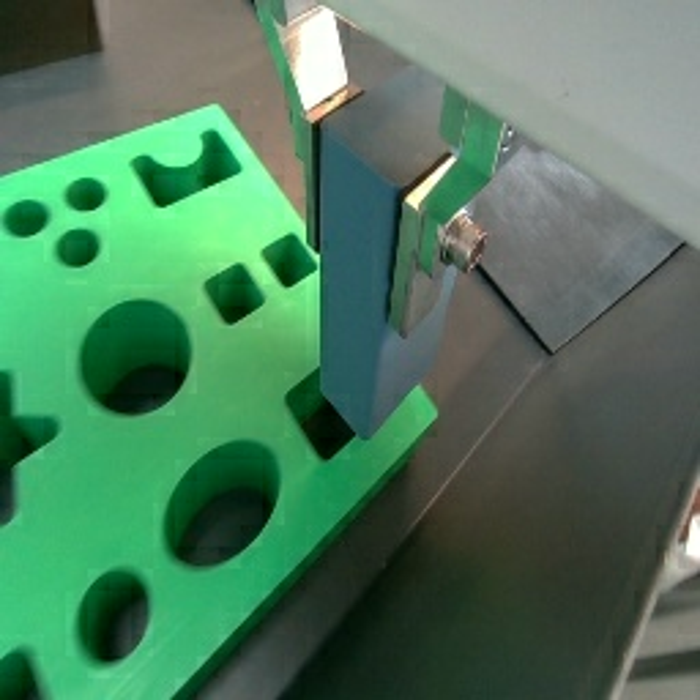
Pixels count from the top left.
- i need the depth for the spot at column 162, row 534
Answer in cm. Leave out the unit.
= 18.3
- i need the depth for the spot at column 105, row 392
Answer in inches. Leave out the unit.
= 9.5
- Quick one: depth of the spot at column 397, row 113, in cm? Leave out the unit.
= 12.4
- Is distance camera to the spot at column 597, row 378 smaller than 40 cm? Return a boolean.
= True
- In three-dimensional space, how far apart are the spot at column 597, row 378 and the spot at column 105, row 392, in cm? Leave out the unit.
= 27.9
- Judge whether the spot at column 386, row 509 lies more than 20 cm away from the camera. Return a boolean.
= True
